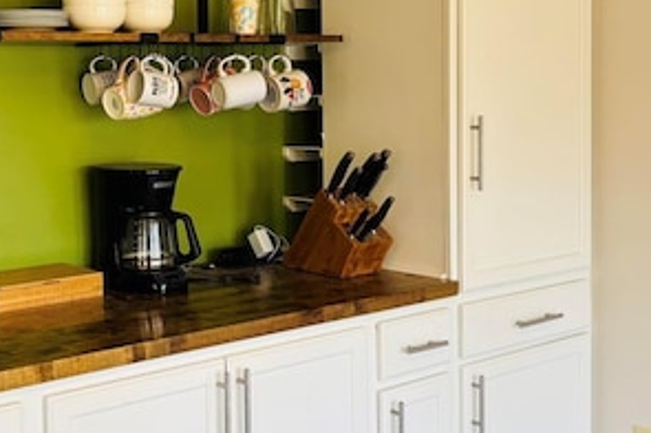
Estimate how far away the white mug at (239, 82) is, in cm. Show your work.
Opposite edges: (210, 84), (268, 84)
Real size ≈ 14.0 cm
Size in pixels = 268 - 210 = 58 px
Focal length ≈ 1120 px
Depth = focal length · real size / size in pixels = 1120 · 14.0 / 58 = 270.3 cm
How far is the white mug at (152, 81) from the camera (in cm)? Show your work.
Opposite edges: (123, 83), (181, 83)
Real size ≈ 13.2 cm
Size in pixels = 181 - 123 = 58 px
Depth = focal length · real size / size in pixels = 1120 · 13.2 / 58 = 254.9 cm
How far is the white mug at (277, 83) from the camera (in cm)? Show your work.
Opposite edges: (278, 53), (273, 113)
Real size ≈ 14.9 cm
Size in pixels = √((278 - 273)² + (113 - 53)²) = 60 px
Depth = focal length · real size / size in pixels = 1120 · 14.9 / 60 = 278.1 cm
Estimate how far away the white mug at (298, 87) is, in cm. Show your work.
Opposite edges: (292, 67), (301, 109)
Real size ≈ 10.8 cm
Size in pixels = √((301 - 292)² + (109 - 67)²) = 43 px
Depth = focal length · real size / size in pixels = 1120 · 10.8 / 43 = 281.3 cm
